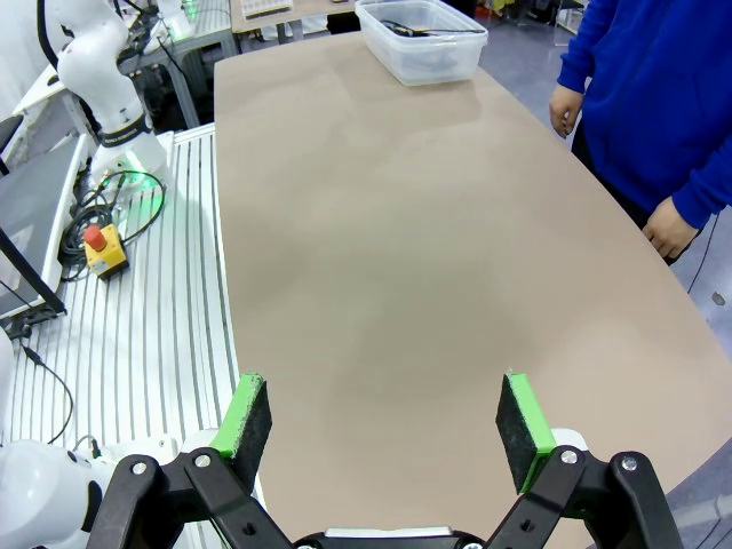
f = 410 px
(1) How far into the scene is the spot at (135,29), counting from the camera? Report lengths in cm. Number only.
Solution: 166.3
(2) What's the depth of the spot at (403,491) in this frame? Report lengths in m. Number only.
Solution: 0.358
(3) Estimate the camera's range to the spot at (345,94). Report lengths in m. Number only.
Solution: 0.771
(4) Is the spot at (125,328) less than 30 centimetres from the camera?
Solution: No.
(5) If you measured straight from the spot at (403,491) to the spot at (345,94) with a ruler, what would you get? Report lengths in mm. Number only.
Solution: 718
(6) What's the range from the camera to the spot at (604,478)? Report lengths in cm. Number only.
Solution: 8.4
